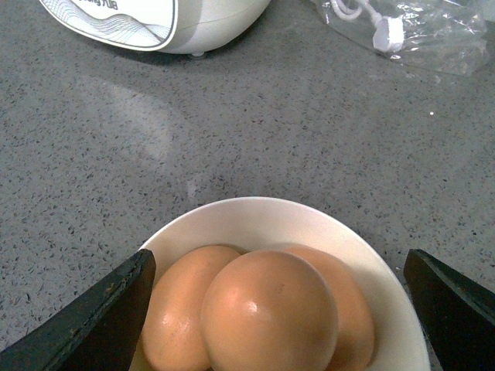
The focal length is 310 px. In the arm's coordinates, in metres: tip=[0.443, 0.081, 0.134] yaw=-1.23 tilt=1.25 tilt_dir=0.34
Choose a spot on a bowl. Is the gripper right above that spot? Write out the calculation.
Bowl: at (248, 223)
Spot straight below the gripper: (272, 258)
Error right in the picture ≈ -0.008 m
Error up in the picture ≈ 0.032 m
Picture right, in the arm's axes = (cos(yaw), sin(yaw)) = (cos(-1.23), sin(-1.23)) = (0.334, -0.942)
Picture up, in the arm's axes = (-sin(yaw), cos(yaw)) = (0.942, 0.334)
Move = error right * picture right + error up * picture up = -0.008 * (0.334, -0.942) + 0.032 * (0.942, 0.334) = (0.027, 0.018) m
New position = tip + move = (0.443, 0.081) + (0.027, 0.018) = (0.470, 0.099) m
Length of the move = sqrt(0.027^2 + 0.018^2) = 0.032 m
Lined up (within 0.02 m)? 0.032 >= 0.02, so no
